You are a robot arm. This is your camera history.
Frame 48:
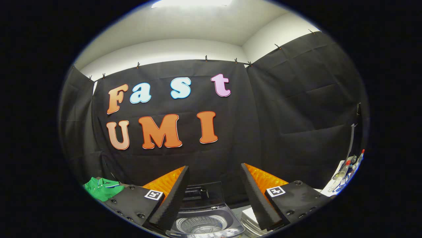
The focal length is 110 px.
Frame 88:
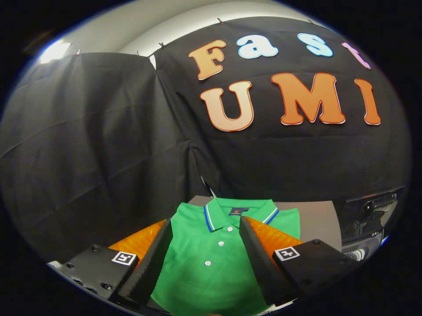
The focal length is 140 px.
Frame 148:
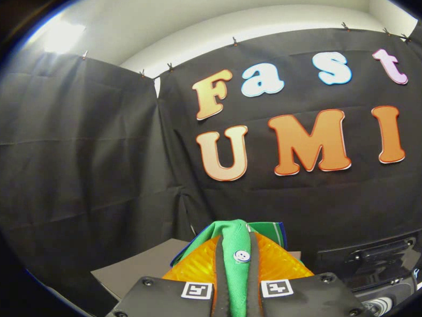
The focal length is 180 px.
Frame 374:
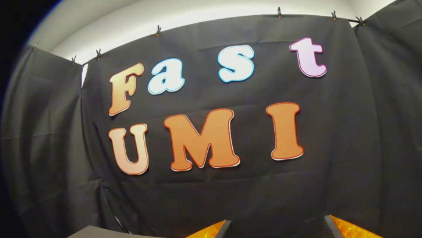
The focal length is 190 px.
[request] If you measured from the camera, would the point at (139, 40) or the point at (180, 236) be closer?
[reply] the point at (180, 236)
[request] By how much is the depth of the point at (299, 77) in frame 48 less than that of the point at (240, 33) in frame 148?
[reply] 0.384 metres
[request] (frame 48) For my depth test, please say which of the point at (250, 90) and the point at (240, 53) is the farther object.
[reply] the point at (240, 53)
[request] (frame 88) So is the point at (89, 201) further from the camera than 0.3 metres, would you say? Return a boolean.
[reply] true
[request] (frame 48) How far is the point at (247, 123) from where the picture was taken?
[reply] 1.047 metres
